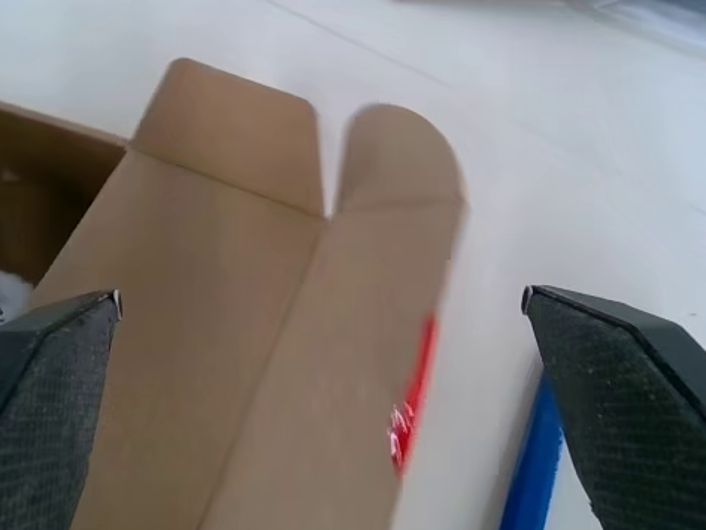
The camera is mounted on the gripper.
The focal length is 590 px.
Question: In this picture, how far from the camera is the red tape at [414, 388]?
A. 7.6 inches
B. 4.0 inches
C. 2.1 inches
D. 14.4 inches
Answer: A

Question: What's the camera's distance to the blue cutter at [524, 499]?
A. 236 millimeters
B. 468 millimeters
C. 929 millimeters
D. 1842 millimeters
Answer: A

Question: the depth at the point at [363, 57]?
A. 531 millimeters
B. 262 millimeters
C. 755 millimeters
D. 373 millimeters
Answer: D

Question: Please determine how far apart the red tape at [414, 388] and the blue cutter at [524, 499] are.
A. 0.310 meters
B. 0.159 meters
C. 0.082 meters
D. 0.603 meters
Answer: C

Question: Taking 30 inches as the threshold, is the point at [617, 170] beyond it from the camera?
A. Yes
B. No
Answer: B

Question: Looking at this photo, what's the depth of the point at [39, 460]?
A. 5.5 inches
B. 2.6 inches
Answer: B

